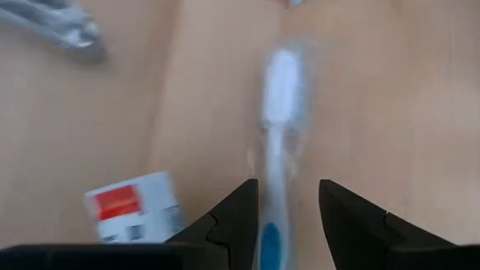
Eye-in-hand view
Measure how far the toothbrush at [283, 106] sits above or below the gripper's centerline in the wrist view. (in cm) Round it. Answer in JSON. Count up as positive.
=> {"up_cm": 3}
